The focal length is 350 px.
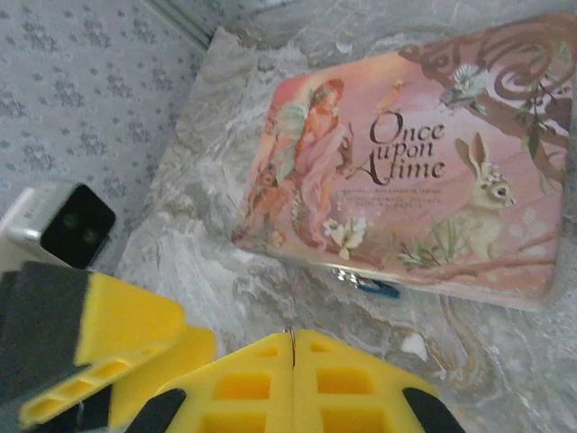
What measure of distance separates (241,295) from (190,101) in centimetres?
40.2

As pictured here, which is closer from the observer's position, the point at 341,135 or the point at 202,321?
the point at 341,135

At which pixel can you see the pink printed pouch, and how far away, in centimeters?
[410, 154], 24.5 centimeters

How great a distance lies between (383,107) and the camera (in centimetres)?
27.2

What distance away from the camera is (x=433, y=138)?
0.781 ft

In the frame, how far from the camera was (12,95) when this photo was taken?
52.7 centimetres

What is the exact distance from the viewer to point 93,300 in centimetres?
11.9

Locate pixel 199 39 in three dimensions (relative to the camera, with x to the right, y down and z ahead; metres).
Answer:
(-0.185, -0.362, 0.715)

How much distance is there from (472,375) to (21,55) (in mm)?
703

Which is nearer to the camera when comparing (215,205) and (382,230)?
(382,230)

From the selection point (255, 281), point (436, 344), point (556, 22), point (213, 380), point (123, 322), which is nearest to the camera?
point (213, 380)

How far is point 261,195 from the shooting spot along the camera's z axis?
32.2cm

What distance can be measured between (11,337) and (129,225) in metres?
0.619

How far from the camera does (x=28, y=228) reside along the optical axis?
0.539ft

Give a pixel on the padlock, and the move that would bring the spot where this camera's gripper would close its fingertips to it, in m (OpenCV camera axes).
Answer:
(377, 289), offset (0.068, 0.022, 0.186)

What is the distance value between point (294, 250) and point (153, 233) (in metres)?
0.375

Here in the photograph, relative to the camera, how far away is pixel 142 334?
127 millimetres

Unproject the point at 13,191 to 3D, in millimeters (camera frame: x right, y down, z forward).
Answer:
(-435, -38, 548)

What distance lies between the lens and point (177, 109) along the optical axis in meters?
0.723
